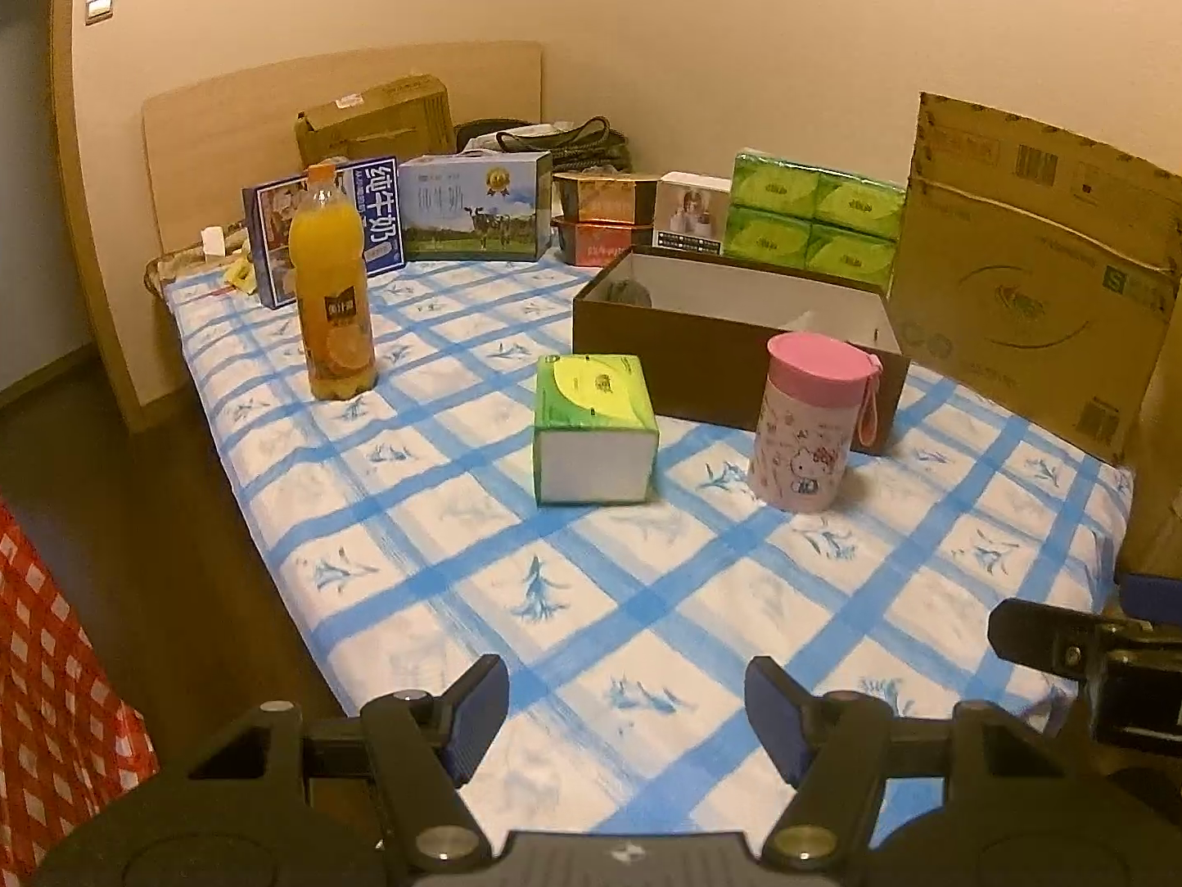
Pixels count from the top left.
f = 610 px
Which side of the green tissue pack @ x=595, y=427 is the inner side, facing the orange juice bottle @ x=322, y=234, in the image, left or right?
left
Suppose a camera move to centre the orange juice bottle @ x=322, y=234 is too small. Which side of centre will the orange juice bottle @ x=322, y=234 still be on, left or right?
left
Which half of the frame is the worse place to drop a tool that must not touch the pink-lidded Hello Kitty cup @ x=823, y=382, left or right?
right
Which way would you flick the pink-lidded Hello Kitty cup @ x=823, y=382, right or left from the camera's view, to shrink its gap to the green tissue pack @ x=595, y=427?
left
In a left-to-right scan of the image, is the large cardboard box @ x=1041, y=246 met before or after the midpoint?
after
